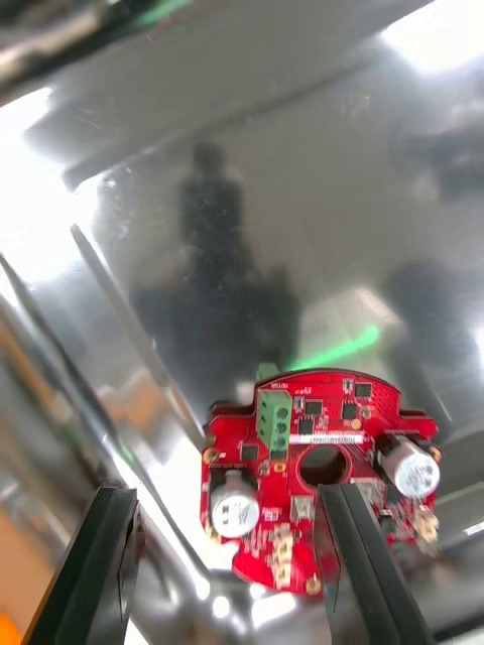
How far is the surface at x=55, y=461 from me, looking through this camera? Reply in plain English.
The surface at x=55, y=461 appears at a camera distance of 14.8 centimetres.
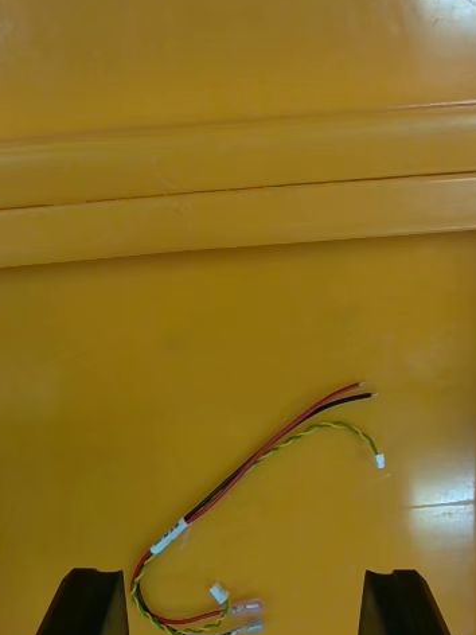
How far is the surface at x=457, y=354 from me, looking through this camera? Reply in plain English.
The surface at x=457, y=354 appears at a camera distance of 22.4 centimetres.
